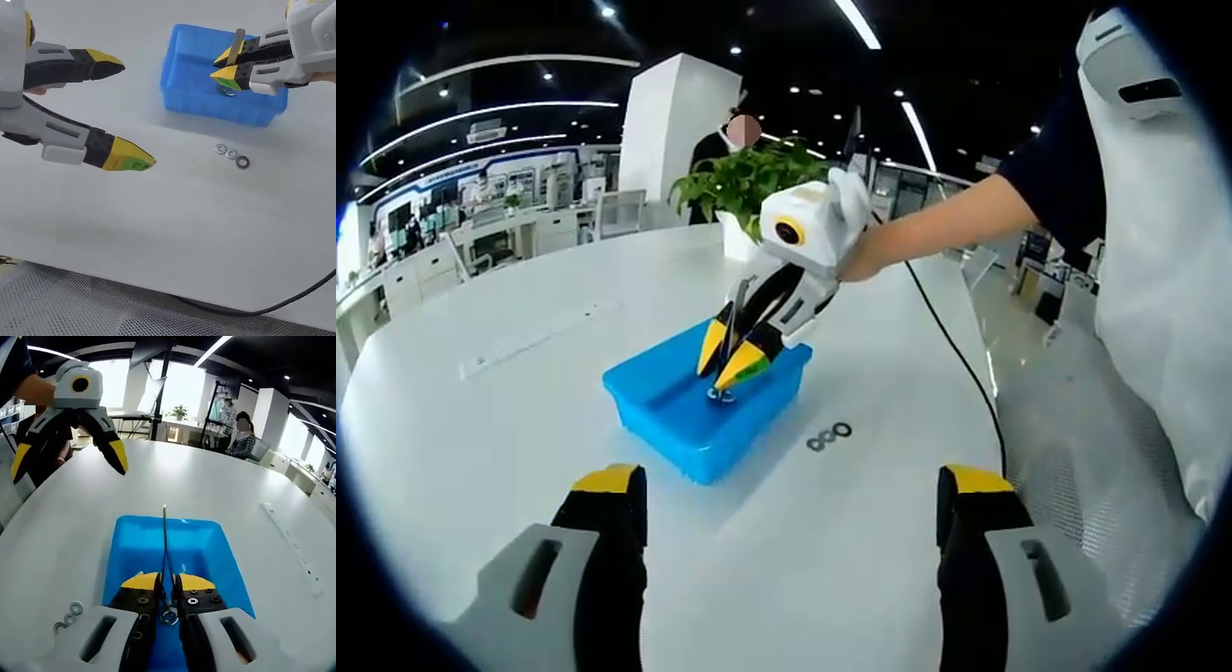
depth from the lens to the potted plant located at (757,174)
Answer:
23.3 inches, roughly.
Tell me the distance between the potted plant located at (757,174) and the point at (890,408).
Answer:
Looks like 22.1 inches.
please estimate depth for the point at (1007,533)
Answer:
The point at (1007,533) sits about 2.1 inches away.
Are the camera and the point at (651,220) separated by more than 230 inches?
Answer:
No
